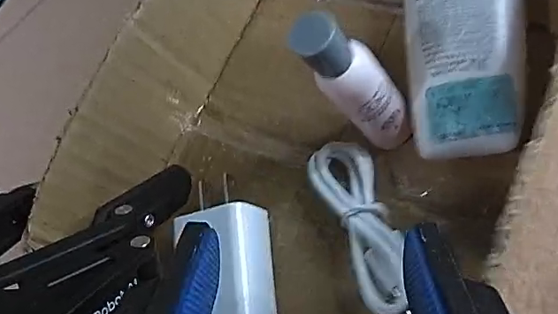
If the picture loses rows of pixels from its bottom, does the white bottle located at <462, 13> outlast the pink bottle located at <352, 93>?
yes
Which direction word would mislead someone about where the white charger is relative to the white bottle located at <462, 13>, right or left?
right
If things can only be pushed leftward in the camera's view, which of the pink bottle located at <352, 93> or the white charger should be pushed to widen the gap between them?
the white charger
Would a right-to-left scan of this photo reach the white bottle located at <462, 13> before the pink bottle located at <352, 93>?
yes
If the screen darkens row by row starting at the top, which of the white charger or the white bottle located at <462, 13> goes dark first?
the white bottle
